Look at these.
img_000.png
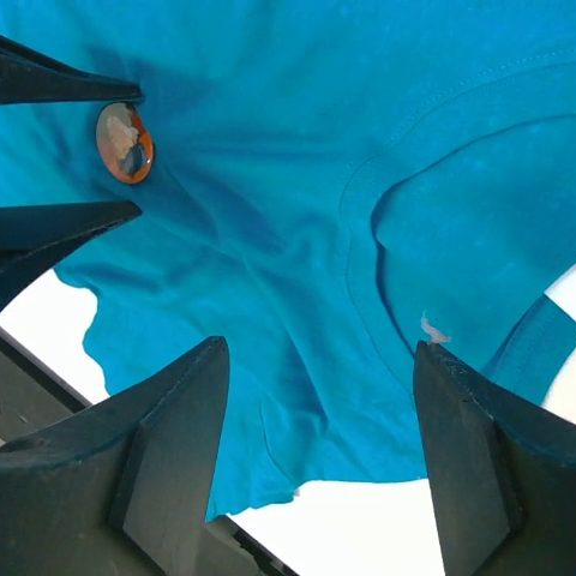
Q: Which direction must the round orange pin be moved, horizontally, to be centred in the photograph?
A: right
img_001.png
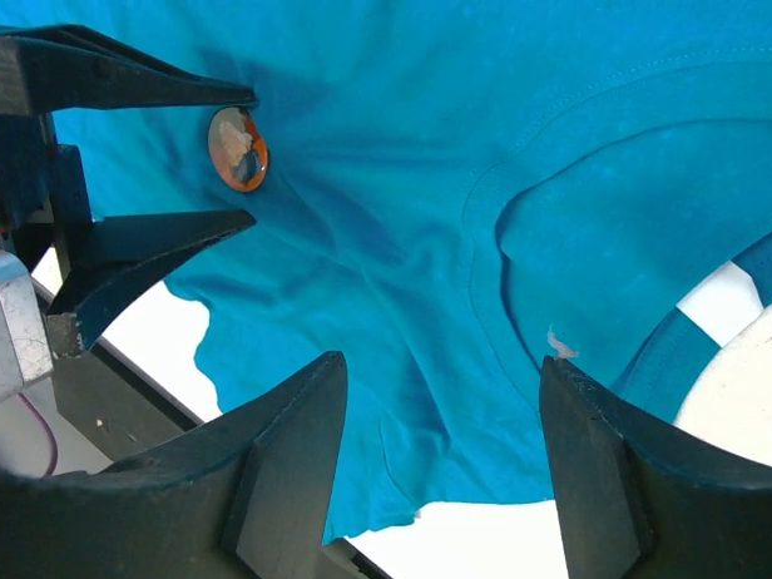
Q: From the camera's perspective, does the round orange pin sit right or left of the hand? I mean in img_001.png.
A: left
